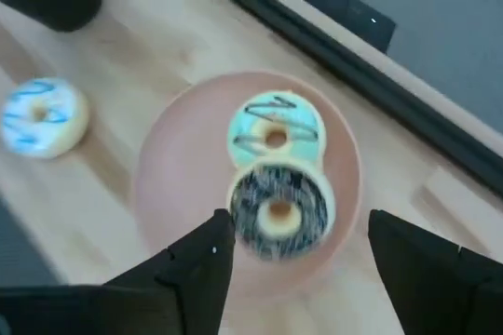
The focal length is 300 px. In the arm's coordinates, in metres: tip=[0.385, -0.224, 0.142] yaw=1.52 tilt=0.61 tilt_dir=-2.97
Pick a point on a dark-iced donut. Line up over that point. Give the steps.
Dark-iced donut: pixel (279, 213)
Going straight down, the gripper lands at: (312, 231)
Gap right in the picture ~ -0.022 m
Gap up in the picture ~ 0.012 m
Picture right, in the arm's axes = (cos(yaw), sin(yaw)) = (cos(1.52), sin(1.52)) = (0.051, 0.999)
Picture up, in the arm's axes = (-sin(yaw), cos(yaw)) = (-0.999, 0.051)
Move = gap right * picture right + gap up * picture up = -0.022 * (0.051, 0.999) + 0.012 * (-0.999, 0.051) = (-0.013, -0.021) m
Goal = tip + move = (0.385, -0.224) + (-0.013, -0.021) = (0.372, -0.245) m
Length of the move = sqrt((-0.013)**2 + (-0.021)**2) = 0.025 m
Lined up already (within 0.02 m)? 0.025 >= 0.02, so no
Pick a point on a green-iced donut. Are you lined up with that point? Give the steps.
Green-iced donut: pixel (275, 127)
Going straight down, the gripper lands at: (312, 231)
Gap right in the picture ~ -0.027 m
Gap up in the picture ~ 0.081 m
Picture right, in the arm's axes = (cos(yaw), sin(yaw)) = (cos(1.52), sin(1.52)) = (0.051, 0.999)
Picture up, in the arm's axes = (-sin(yaw), cos(yaw)) = (-0.999, 0.051)
Move = gap right * picture right + gap up * picture up = -0.027 * (0.051, 0.999) + 0.081 * (-0.999, 0.051) = (-0.082, -0.023) m
Goal = tip + move = (0.385, -0.224) + (-0.082, -0.023) = (0.303, -0.247) m
Length of the move = sqrt((-0.082)**2 + (-0.023)**2) = 0.085 m
Lined up (within 0.02 m)? 0.085 >= 0.02, so no
